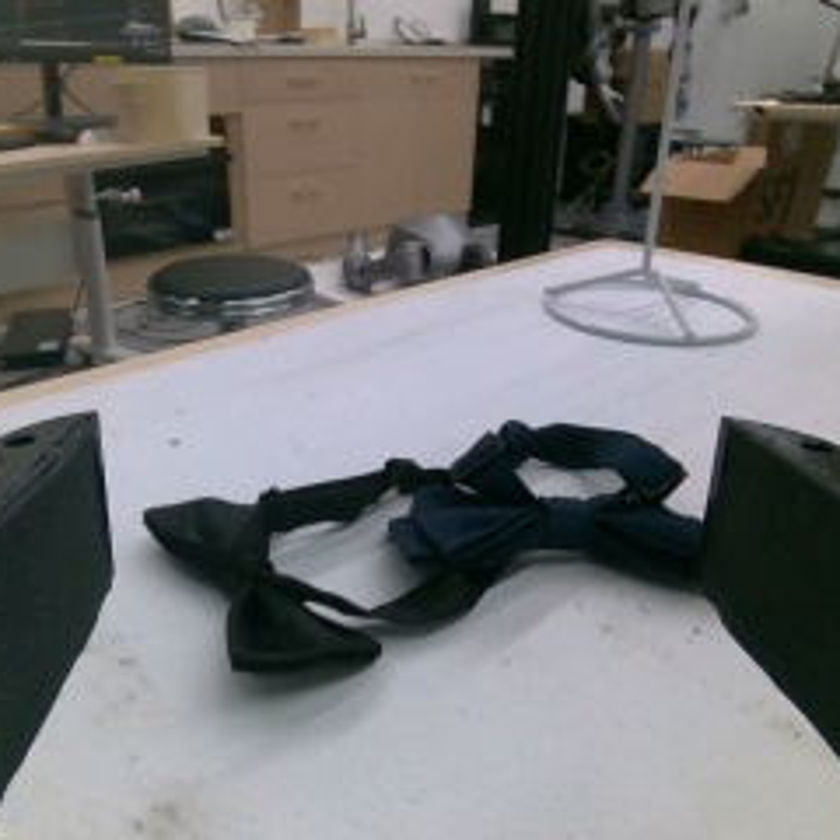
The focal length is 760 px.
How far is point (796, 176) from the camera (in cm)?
216.8
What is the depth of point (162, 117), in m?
1.59
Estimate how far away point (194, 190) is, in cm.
291.3
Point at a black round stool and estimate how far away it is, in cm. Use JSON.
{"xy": [222, 288], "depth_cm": 139.8}
